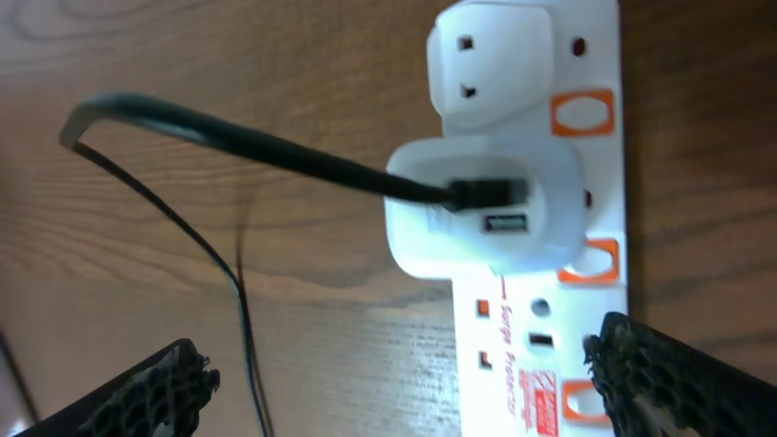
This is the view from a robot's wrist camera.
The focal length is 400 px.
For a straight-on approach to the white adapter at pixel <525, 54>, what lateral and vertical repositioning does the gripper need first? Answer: Right by 5.1 cm; up by 6.6 cm.
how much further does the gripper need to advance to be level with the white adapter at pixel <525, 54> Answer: 8.3 cm.
